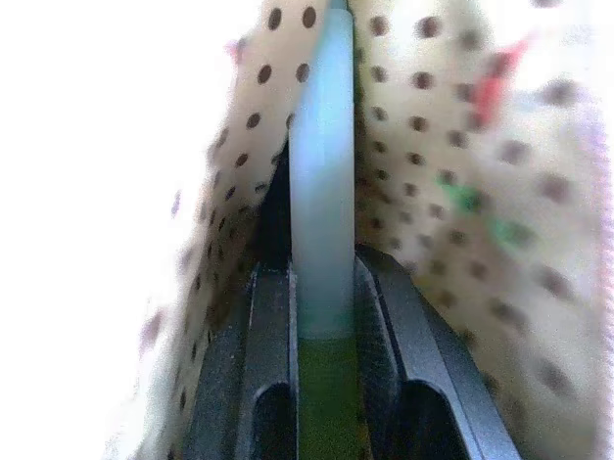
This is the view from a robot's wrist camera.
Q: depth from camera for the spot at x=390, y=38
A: 3.0 in or so.
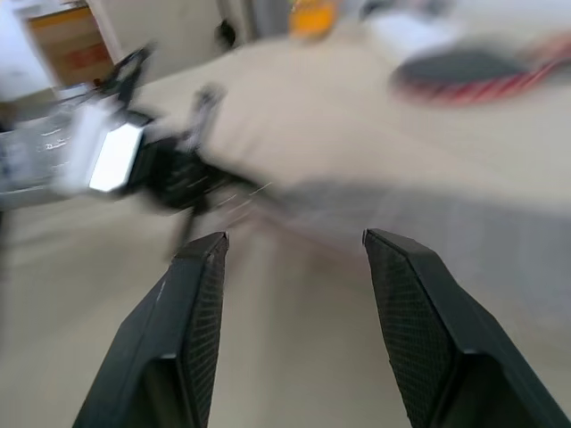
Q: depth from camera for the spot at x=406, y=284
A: 2.9 in or so.
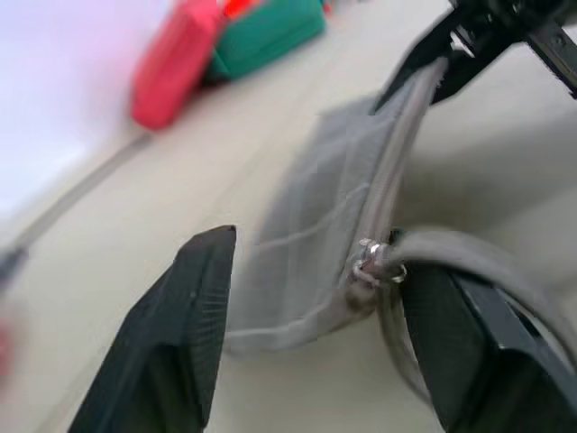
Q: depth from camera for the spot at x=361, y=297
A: 3.2 in or so.
